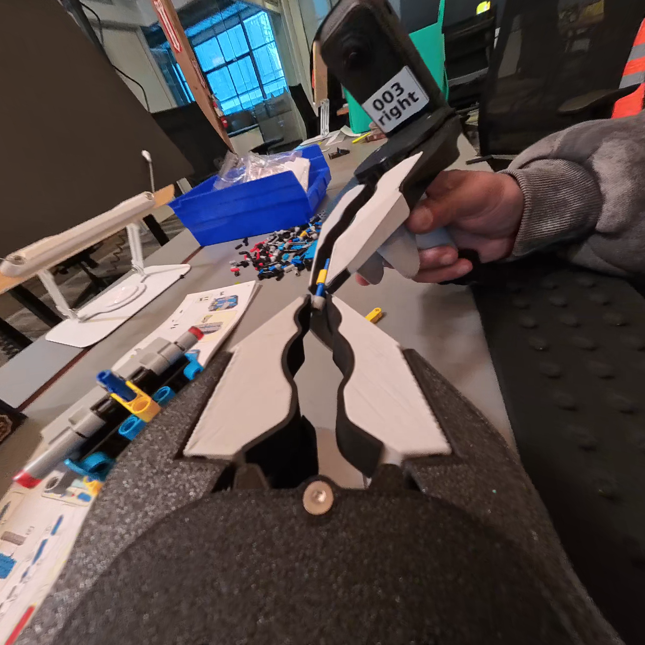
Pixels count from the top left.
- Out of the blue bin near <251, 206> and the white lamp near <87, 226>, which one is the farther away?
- the blue bin
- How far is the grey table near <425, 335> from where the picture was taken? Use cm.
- 24.0 centimetres
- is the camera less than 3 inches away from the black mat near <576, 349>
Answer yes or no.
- no
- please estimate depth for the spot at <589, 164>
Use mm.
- 197 millimetres
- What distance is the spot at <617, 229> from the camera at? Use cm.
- 19.3 centimetres
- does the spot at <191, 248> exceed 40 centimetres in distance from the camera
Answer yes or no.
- yes
